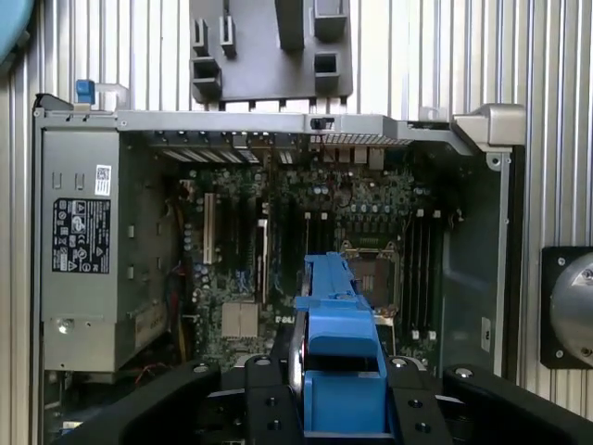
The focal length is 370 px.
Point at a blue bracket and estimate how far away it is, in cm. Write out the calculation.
Location: (343, 400)
Opposite edges: (306, 346), (378, 340)
Span in pixels = √((378 - 306)² + (346 - 340)²) = 72 px
Physical span ≈ 2.1 cm
Distance from the camera = focal length · physical span / span in pixels = 370 · 2.1 / 72 = 10.8 cm
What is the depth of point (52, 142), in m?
0.31
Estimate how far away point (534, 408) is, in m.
0.09
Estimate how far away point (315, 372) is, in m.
0.10
